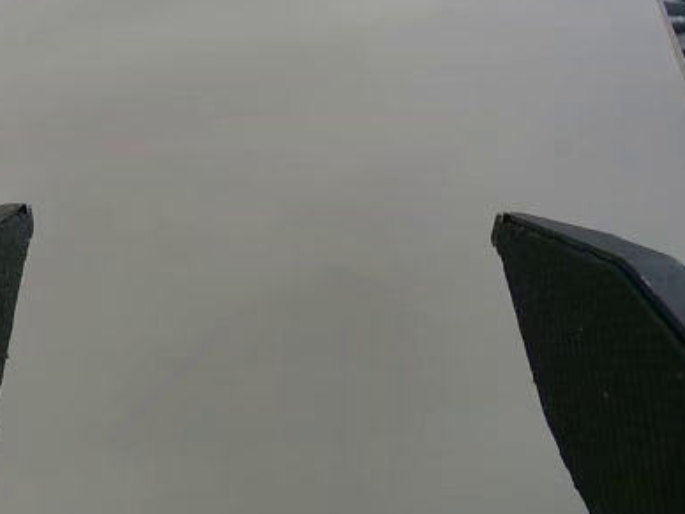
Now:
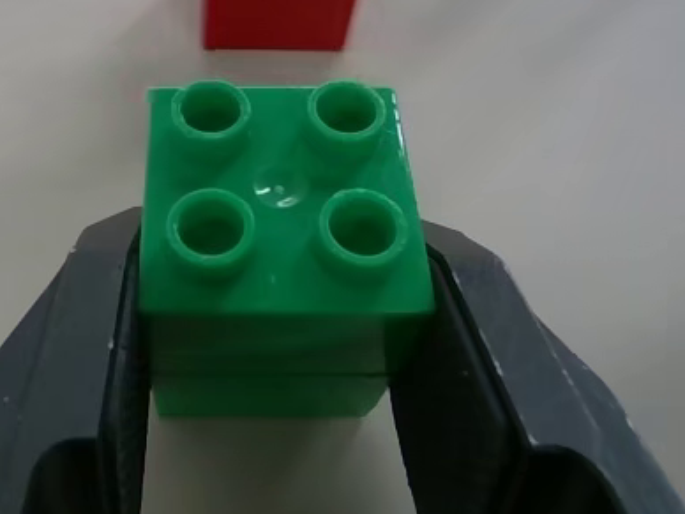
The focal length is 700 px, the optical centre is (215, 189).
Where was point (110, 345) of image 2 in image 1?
on the gripper
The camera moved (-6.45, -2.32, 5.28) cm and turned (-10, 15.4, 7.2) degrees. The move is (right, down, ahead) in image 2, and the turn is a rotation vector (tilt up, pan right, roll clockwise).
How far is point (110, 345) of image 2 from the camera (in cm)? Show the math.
Same point in image 1: it moves with the camera, so can't triangulate
Depth ≈ 6.4 cm
